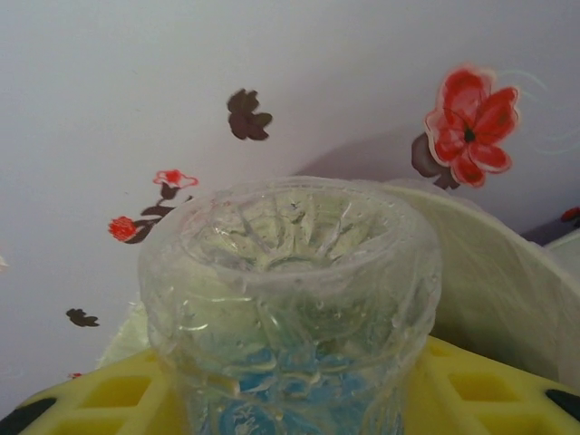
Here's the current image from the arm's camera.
Pixel x=189, y=107 appears at a camera distance of 0.250 m.
The direct distance between pixel x=392, y=46 and pixel x=207, y=102 works out to 0.132 m.
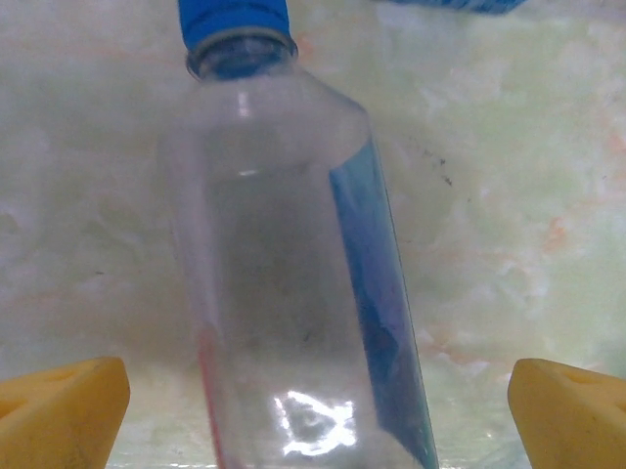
Pixel x=224, y=72 appears at a camera distance of 0.098 m.
The direct distance between pixel x=48, y=315 and pixel x=442, y=278 works out to 0.134 m.
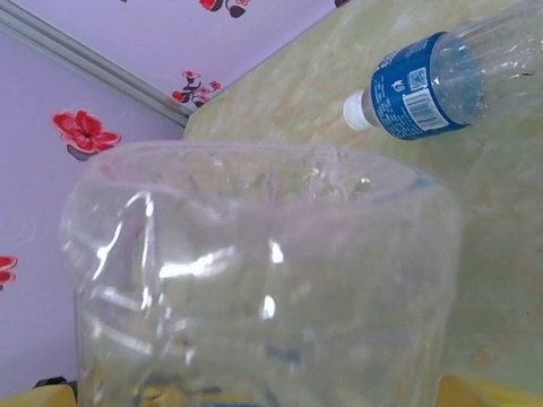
Pixel x=45, y=49 appears at a camera distance of 0.725 m.
The direct distance between pixel x=26, y=406 and pixel x=464, y=280 works out to 0.251 m.
